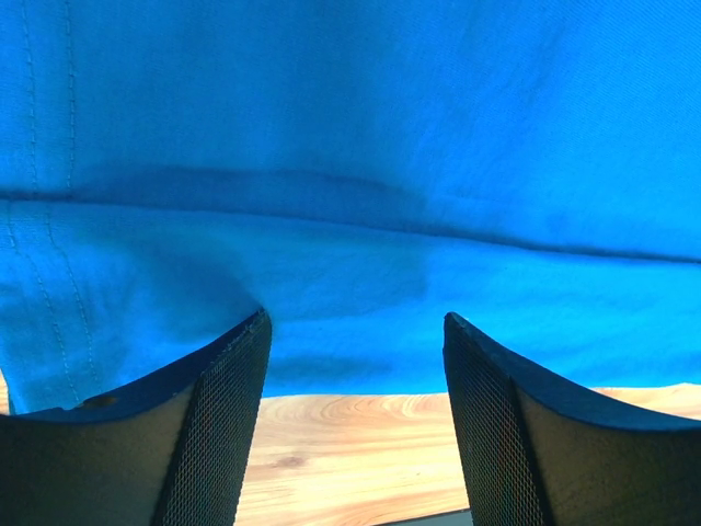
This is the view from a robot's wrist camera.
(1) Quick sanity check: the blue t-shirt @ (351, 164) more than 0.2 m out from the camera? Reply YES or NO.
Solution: NO
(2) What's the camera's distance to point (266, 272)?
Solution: approximately 13.3 cm
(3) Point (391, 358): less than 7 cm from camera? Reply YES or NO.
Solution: NO
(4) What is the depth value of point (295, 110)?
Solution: approximately 10.4 cm
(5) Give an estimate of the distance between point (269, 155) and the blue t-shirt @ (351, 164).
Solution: approximately 2.2 cm
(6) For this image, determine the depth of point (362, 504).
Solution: approximately 29.1 cm
